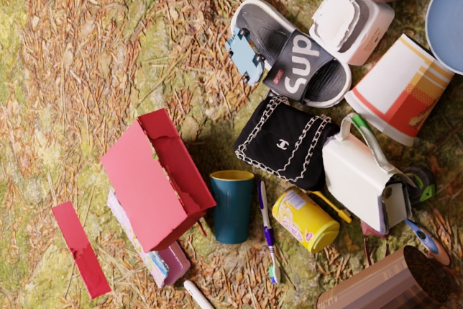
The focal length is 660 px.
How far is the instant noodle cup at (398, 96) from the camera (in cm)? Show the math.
Endpoints: (433, 56), (372, 125)
True span ≈ 13.4 cm
Span in the image = √((433 - 372)² + (125 - 56)²) = 92 px
Distance = focal length · true span / span in the image = 660 · 13.4 / 92 = 96.1 cm
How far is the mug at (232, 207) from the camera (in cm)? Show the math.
Endpoints: (232, 169), (237, 244)
True span ≈ 13.3 cm
Span in the image = √((237 - 232)² + (244 - 169)²) = 75 px
Distance = focal length · true span / span in the image = 660 · 13.3 / 75 = 117.0 cm
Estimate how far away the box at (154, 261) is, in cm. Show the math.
Endpoints: (111, 189), (173, 284)
True span ≈ 22.7 cm
Span in the image = √((173 - 111)² + (284 - 189)²) = 113 px
Distance = focal length · true span / span in the image = 660 · 22.7 / 113 = 132.6 cm
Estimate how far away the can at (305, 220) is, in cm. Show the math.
Endpoints: (279, 197), (331, 243)
True span ≈ 11.6 cm
Span in the image = √((331 - 279)² + (243 - 197)²) = 69 px
Distance = focal length · true span / span in the image = 660 · 11.6 / 69 = 111.0 cm
